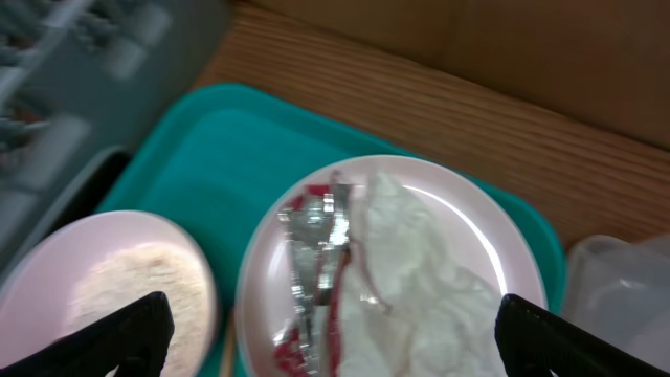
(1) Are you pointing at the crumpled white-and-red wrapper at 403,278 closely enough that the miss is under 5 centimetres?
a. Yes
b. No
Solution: b
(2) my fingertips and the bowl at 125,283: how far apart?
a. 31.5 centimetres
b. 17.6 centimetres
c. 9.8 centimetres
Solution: b
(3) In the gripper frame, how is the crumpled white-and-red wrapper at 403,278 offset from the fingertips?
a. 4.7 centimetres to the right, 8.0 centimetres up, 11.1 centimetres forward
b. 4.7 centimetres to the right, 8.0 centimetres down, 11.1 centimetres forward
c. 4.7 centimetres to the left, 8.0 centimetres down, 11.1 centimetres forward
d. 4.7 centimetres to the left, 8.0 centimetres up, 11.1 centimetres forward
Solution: b
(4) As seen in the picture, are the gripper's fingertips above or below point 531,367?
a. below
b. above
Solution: b
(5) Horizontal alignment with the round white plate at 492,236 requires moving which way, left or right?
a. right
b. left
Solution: a
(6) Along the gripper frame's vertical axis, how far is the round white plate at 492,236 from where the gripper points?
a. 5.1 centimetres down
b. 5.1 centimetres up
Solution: a
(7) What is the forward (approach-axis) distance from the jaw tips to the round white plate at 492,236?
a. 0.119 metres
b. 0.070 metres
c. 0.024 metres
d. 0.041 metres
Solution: a
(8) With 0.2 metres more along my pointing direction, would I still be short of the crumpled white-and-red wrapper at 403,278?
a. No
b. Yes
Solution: a
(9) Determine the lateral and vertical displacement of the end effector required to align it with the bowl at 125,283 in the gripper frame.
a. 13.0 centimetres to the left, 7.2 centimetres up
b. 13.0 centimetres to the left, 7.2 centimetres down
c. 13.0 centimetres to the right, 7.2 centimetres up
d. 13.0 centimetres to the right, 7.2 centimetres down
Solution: b
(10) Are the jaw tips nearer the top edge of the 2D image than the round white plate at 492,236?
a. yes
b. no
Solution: b
